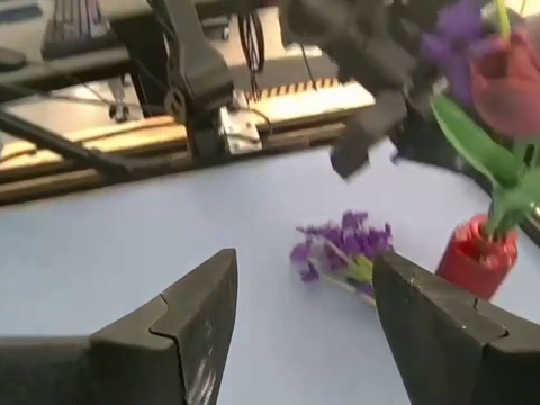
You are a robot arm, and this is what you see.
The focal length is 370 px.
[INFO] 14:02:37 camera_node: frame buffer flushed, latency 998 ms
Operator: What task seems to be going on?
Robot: Robot arms seem to be arranging artificial flowers in a small vase.
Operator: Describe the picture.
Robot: A gripper's dark jaws reach over a pale table with purple flowers lying on it, a red container holding a flower at the right, and dark robotic equipment behind.
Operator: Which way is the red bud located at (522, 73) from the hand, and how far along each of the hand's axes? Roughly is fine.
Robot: It needs 0.11 meters right, 0.05 meters up and 0.10 meters forward.
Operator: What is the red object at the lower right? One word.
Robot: Vase
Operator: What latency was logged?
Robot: 998 ms
